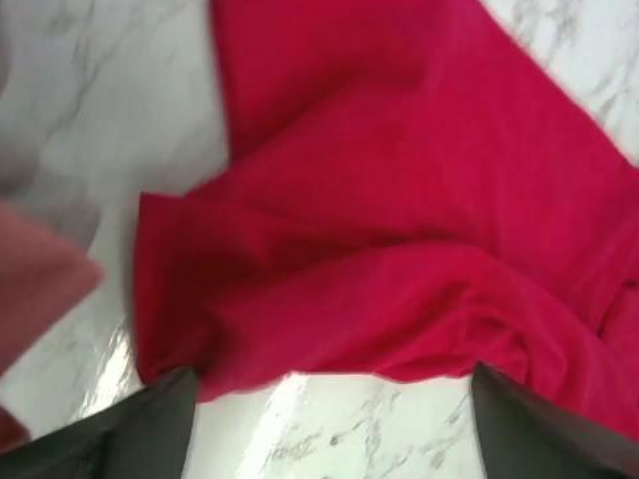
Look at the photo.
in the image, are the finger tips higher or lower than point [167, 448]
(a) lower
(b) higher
(b)
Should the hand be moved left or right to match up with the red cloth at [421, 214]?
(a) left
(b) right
(b)
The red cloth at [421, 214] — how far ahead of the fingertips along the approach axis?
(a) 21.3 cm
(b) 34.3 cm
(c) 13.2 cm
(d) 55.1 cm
(c)
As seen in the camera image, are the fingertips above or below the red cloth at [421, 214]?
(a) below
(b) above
(a)
